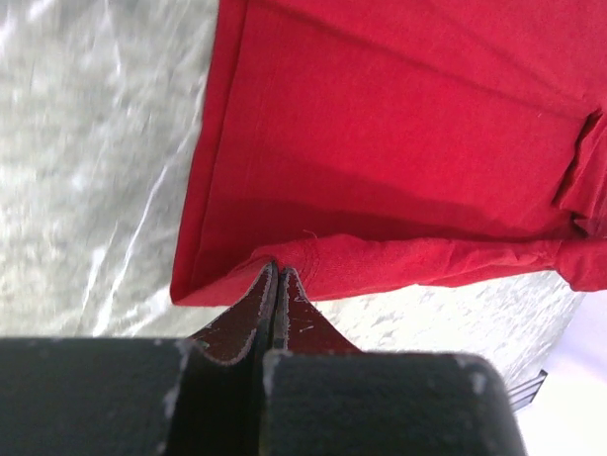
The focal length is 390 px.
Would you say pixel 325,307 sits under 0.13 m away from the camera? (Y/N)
N
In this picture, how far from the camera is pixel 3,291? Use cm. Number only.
16.8
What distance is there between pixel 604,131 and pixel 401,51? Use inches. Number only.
11.8
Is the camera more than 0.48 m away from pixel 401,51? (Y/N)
N
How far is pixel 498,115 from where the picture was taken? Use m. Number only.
0.298
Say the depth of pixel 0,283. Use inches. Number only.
6.5
